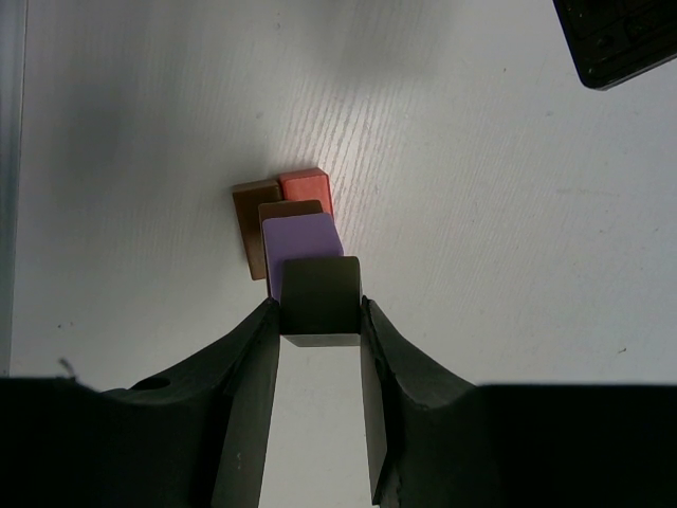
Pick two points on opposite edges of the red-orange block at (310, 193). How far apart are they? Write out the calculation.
True size ≈ 2.9 cm
Edges: (285, 197), (330, 191)
Size in pixels = √((330 - 285)² + (197 - 191)²) = 45 px
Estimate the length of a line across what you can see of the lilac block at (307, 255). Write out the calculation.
True size ≈ 3.1 cm
Edges: (267, 260), (343, 251)
Size in pixels = √((343 - 267)² + (260 - 251)²) = 77 px
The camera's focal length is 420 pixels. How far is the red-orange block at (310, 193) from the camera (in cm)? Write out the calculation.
Distance from the camera = focal length × true size / size in pixels = 420 × 2.9 / 45 = 27.1 cm
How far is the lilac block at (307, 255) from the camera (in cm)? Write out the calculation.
Distance from the camera = focal length × true size / size in pixels = 420 × 3.1 / 77 = 16.9 cm
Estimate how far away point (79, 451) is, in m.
0.037
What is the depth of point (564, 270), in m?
0.365
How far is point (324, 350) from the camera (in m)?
0.339
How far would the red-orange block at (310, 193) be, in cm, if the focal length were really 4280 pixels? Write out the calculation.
Distance from the camera = focal length × true size / size in pixels = 4280 × 2.9 / 45 = 275.8 cm
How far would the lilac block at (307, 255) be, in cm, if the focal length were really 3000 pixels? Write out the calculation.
Distance from the camera = focal length × true size / size in pixels = 3000 × 3.1 / 77 = 120.8 cm
